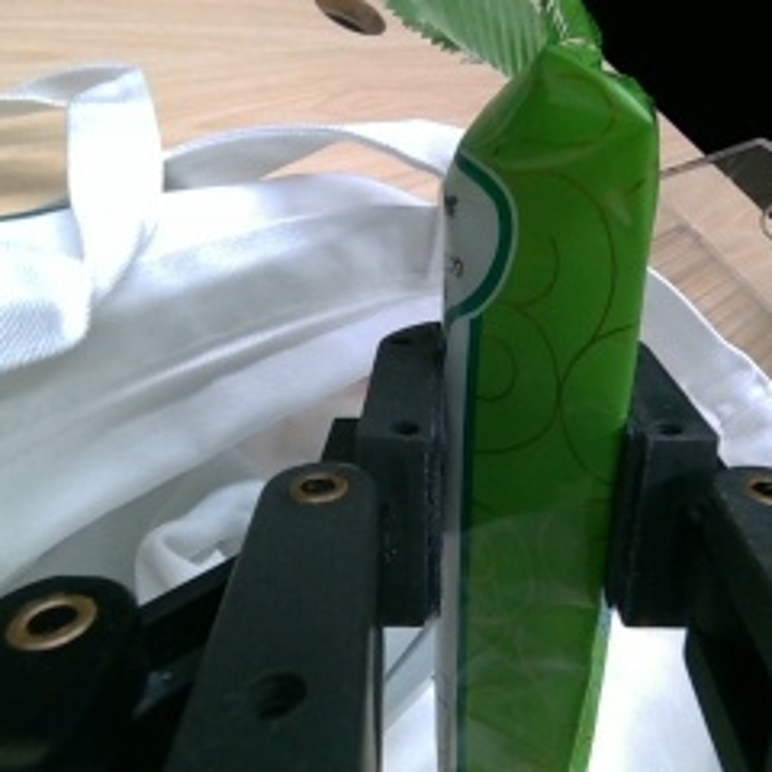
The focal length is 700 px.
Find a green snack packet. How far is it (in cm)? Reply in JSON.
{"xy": [551, 184], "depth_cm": 7.6}
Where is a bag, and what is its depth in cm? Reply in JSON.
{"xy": [91, 413], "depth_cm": 16.4}
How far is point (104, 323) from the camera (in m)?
0.160
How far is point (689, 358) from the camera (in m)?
0.230
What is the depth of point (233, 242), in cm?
18.4
